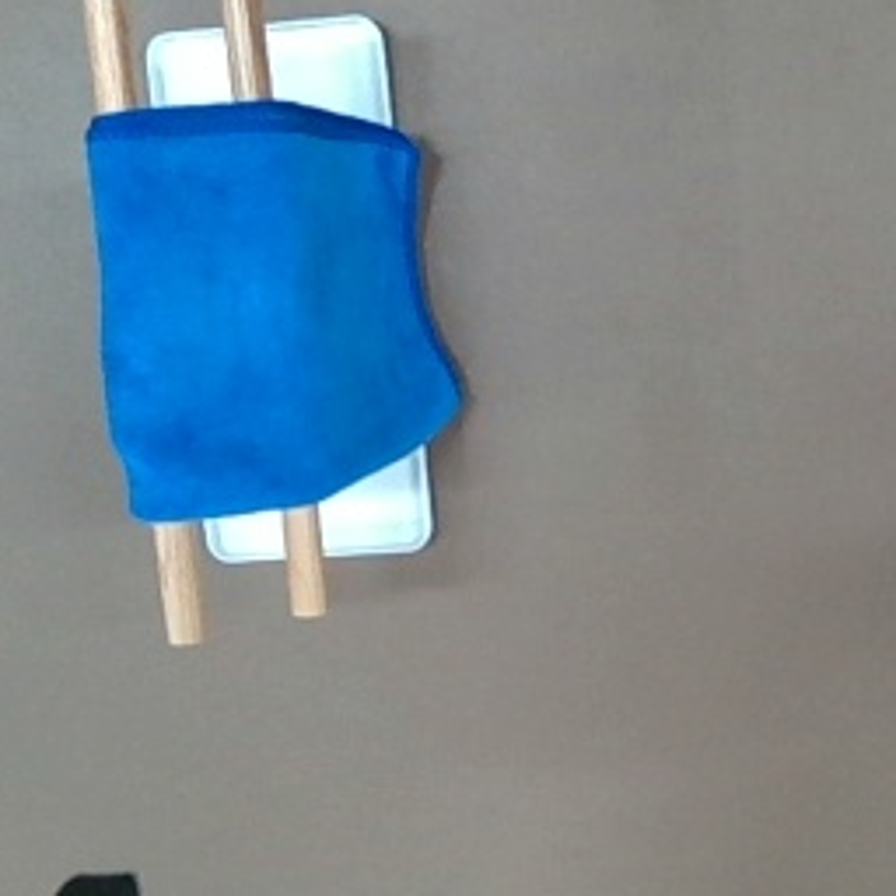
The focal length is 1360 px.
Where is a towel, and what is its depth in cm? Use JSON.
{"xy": [264, 320], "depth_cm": 50.4}
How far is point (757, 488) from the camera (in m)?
0.627
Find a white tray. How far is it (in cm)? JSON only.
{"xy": [327, 64], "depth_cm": 59.6}
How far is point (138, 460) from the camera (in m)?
0.492
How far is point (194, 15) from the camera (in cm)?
60.5
